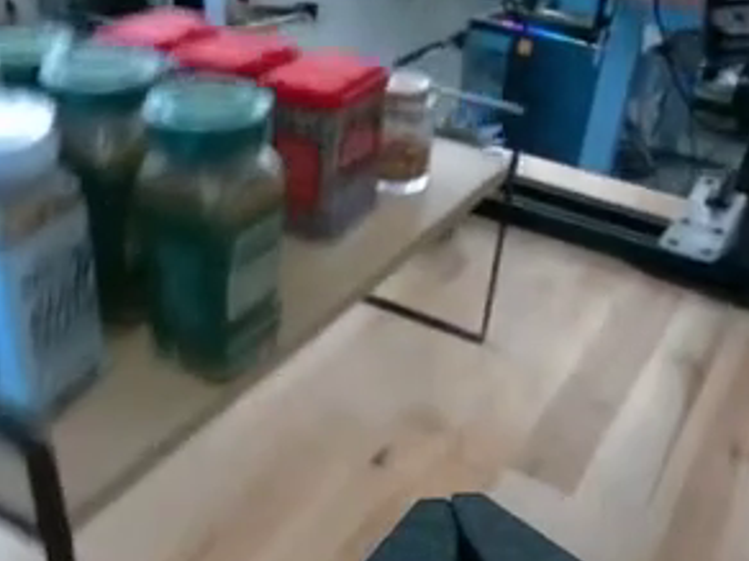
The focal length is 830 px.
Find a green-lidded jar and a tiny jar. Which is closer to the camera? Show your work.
Green-lidded jar: pixel (209, 206), depth ≈ 29.2 cm
Tiny jar: pixel (3, 234), depth ≈ 26.2 cm
Comparison: 26.2 < 29.2
Closer: tiny jar
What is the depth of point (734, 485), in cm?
53.3
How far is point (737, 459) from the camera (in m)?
0.55
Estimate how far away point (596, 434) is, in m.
0.56
